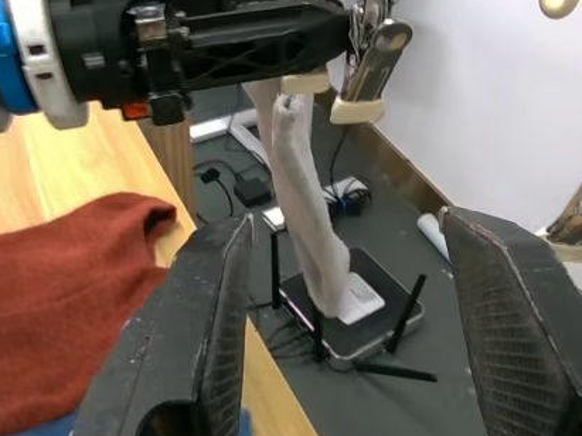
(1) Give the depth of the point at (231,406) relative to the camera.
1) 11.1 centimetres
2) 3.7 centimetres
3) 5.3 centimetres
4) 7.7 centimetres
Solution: 4) 7.7 centimetres
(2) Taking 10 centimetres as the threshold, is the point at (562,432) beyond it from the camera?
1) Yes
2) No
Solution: 2) No
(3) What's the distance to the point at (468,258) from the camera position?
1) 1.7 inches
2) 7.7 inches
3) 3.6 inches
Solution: 3) 3.6 inches
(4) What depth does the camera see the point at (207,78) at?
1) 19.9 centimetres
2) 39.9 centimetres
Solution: 1) 19.9 centimetres
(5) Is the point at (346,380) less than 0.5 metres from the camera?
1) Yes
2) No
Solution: 2) No
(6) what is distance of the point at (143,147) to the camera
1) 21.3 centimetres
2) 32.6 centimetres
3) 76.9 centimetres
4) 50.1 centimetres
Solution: 4) 50.1 centimetres
